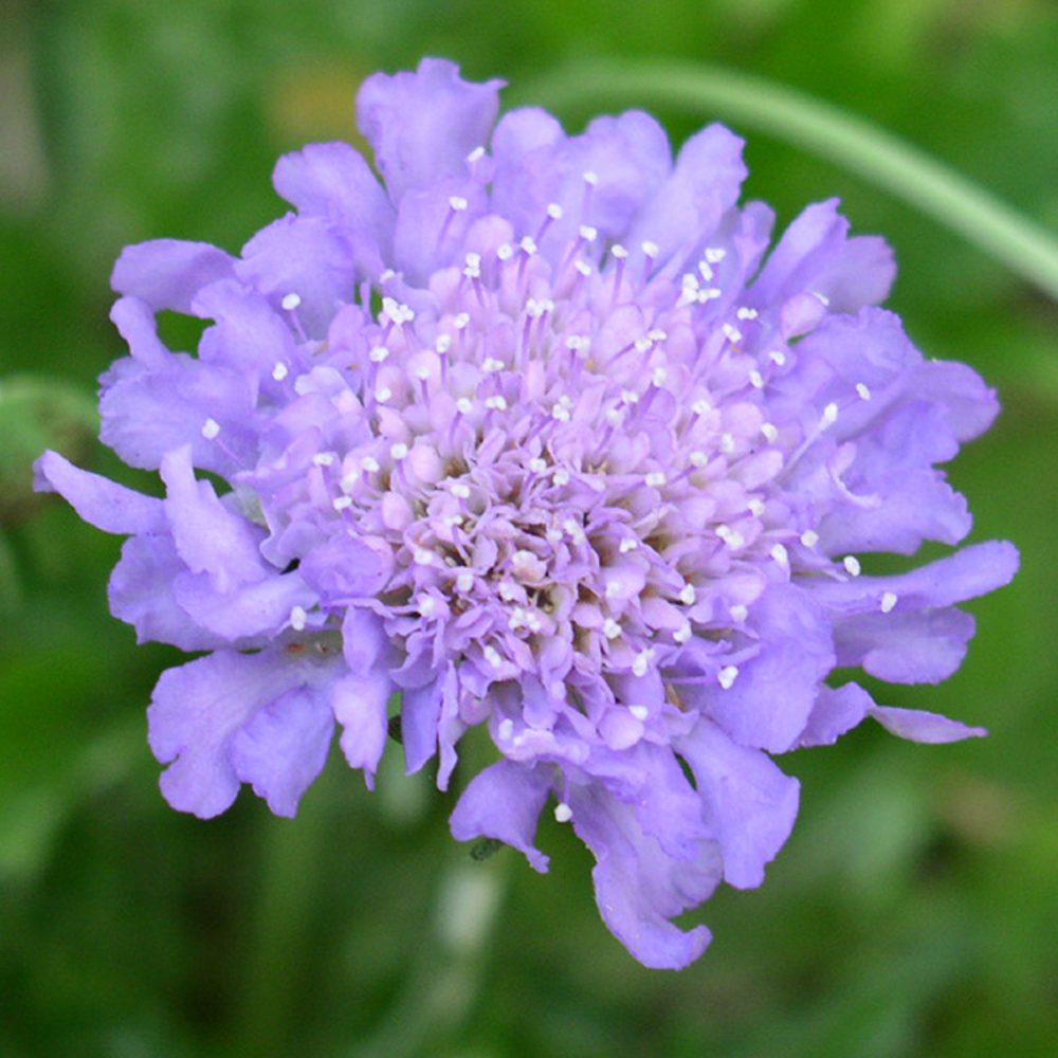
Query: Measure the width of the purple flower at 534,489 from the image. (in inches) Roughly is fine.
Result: Looks like 2 in.
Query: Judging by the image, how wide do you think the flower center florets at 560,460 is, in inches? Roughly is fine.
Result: About 1 in, judging by the image.
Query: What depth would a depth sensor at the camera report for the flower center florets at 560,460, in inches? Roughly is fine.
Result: It's roughly 5 in from the lens.
